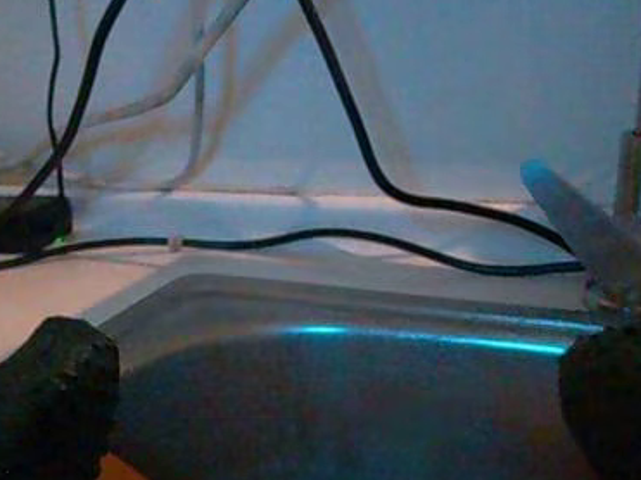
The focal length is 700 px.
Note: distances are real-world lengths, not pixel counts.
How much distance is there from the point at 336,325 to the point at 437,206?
3.37 inches

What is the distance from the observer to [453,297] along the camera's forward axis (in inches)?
15.45

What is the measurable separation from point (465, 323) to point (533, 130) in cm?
12.1

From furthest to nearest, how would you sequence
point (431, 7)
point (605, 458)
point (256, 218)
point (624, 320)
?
point (256, 218), point (431, 7), point (624, 320), point (605, 458)

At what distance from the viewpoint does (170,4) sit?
0.459m

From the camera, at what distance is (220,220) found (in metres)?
0.498

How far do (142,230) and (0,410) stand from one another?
463 millimetres

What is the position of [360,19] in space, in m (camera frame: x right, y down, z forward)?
(0.023, -0.131, 0.424)

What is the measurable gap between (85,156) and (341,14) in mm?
238

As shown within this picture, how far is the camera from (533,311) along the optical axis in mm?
364

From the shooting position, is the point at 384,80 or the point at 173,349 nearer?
the point at 173,349

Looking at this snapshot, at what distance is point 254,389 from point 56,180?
27.3 cm

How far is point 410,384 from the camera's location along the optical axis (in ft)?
1.191

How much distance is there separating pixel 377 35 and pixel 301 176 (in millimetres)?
107

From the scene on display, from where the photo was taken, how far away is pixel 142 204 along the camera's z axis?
20.76 inches

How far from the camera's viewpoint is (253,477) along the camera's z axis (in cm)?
38.3

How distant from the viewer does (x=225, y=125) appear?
19.17 inches

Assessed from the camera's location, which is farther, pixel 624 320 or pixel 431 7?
pixel 431 7

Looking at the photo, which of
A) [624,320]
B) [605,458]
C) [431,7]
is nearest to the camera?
[605,458]

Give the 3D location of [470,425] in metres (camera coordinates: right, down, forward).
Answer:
(0.079, 0.098, 0.356)

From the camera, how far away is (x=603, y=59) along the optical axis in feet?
1.217

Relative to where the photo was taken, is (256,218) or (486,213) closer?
(486,213)

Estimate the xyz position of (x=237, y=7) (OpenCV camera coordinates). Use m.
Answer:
(-0.045, -0.125, 0.381)
